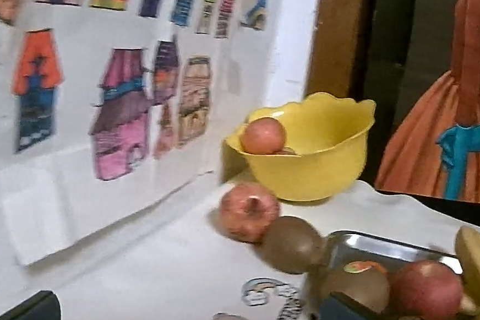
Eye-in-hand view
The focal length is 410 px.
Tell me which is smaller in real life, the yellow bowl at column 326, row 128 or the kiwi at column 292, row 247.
kiwi
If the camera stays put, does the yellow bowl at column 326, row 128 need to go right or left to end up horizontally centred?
left
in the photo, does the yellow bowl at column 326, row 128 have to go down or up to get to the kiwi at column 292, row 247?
down
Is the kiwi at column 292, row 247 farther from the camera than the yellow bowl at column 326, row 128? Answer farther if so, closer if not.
closer
